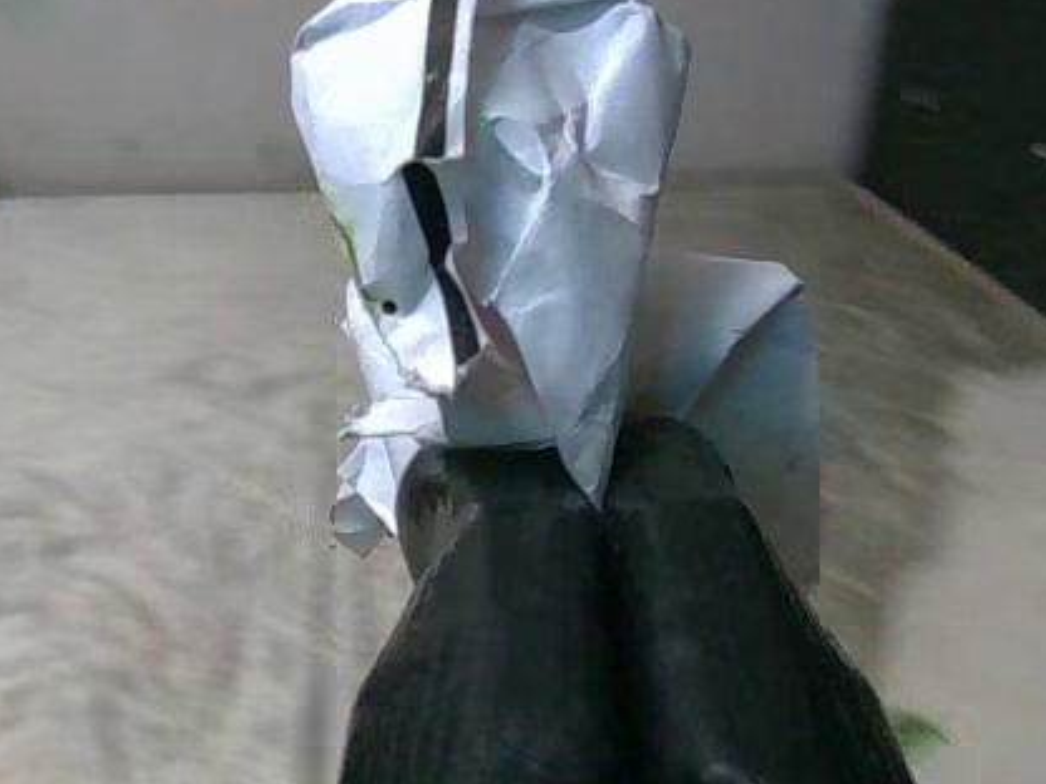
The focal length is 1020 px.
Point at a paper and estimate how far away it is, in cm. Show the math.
Position in the image: (489, 86)
Edges: (335, 221), (657, 188)
Apparent span = sqrt((657 - 335)^2 + (221 - 188)^2) = 324 px
Physical span: about 2.8 cm
Distance = focal length * physical span / apparent span = 1020 * 2.8 / 324 = 8.8 cm
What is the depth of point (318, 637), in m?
0.670
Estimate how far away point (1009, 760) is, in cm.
45.0
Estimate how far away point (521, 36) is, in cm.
8.5
